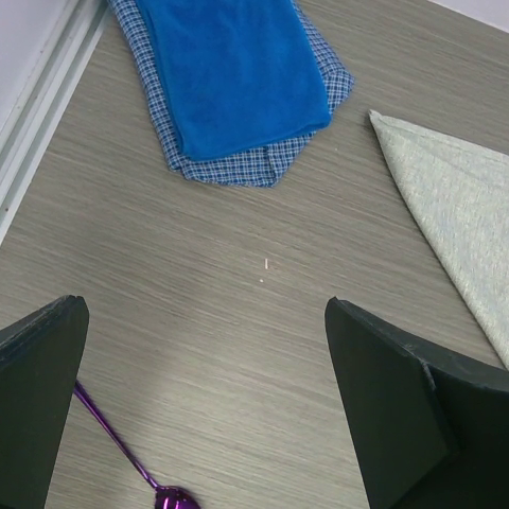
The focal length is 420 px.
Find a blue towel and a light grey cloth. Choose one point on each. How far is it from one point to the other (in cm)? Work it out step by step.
Blue towel: pixel (237, 64), depth: about 40.9 cm
Light grey cloth: pixel (479, 202), depth: about 44.7 cm
Offset in the image plane: about 29.6 cm
Depth offset = 44.7 - 40.9 = 3.8 cm
Distance = sqrt(offset in the image plane^2 + depth offset^2) = sqrt(29.6^2 + 3.8^2) = 29.8 cm
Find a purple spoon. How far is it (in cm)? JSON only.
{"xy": [170, 493], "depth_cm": 35.9}
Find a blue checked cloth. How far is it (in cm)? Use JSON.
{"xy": [260, 167], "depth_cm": 41.6}
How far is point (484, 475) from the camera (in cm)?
6.7
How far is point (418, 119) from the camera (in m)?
0.456
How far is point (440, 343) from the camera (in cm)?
41.6
